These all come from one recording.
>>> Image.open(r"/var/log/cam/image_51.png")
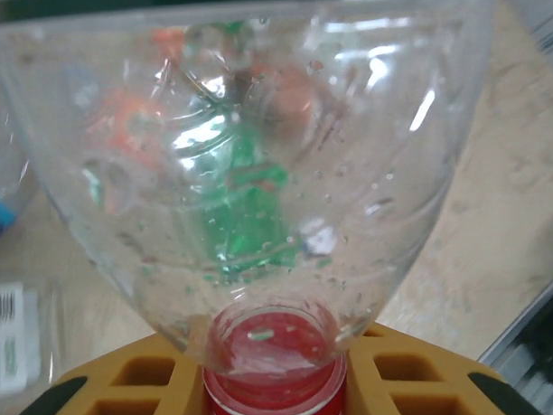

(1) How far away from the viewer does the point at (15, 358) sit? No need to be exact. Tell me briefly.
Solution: 18 cm or so.
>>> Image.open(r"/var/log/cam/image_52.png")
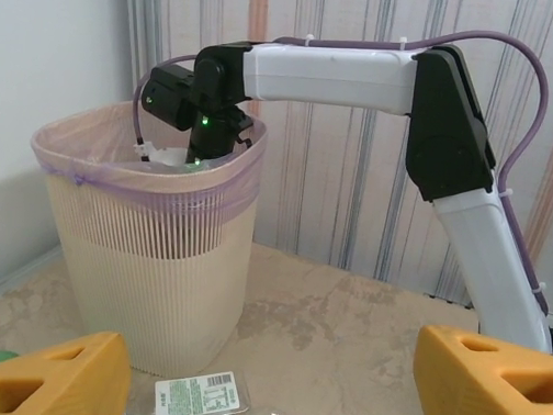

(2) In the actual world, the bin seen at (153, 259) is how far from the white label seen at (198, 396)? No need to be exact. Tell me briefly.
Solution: Roughly 17 cm in a straight line.
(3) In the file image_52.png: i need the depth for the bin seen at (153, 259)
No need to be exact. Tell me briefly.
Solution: Depth: 46 cm.
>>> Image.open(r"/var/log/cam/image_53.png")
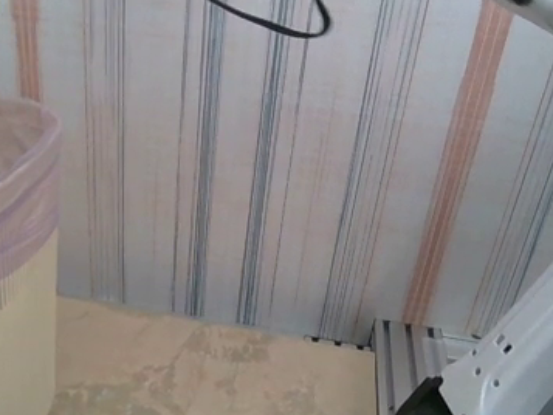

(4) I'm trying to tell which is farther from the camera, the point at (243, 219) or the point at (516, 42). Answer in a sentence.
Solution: The more distant is the point at (243, 219).
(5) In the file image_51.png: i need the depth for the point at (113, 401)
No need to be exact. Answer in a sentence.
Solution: That's 6 cm.
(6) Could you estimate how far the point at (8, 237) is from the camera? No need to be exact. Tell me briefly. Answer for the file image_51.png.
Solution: About 23 cm from the camera.
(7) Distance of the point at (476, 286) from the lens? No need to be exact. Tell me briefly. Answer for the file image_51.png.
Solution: Maybe 35 cm.
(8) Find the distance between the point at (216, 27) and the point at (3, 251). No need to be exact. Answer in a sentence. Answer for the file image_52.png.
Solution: I'd say 58 cm.
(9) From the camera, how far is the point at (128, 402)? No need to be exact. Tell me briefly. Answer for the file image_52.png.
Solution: 49 cm, roughly.
